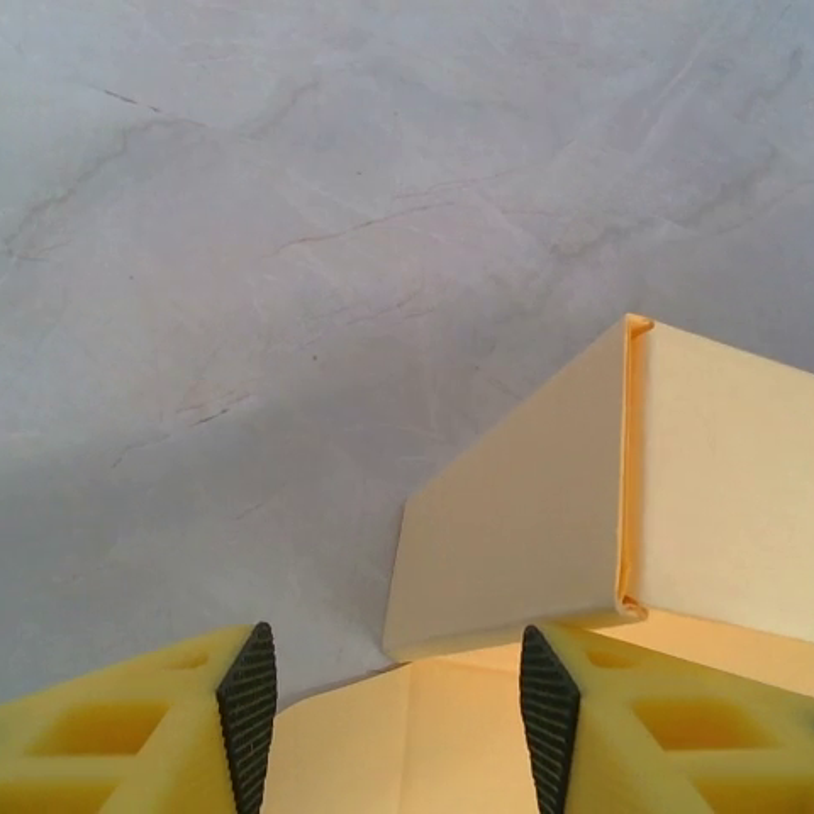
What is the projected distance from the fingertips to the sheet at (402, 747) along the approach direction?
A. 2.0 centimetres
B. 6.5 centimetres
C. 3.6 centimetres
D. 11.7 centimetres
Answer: C
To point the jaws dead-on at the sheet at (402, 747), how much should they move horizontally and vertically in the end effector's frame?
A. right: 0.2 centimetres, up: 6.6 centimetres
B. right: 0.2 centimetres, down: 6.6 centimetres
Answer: B
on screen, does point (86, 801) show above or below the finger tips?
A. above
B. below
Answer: B
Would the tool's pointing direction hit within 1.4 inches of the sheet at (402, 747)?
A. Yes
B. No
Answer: B
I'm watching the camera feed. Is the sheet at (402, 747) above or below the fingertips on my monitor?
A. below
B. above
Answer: A
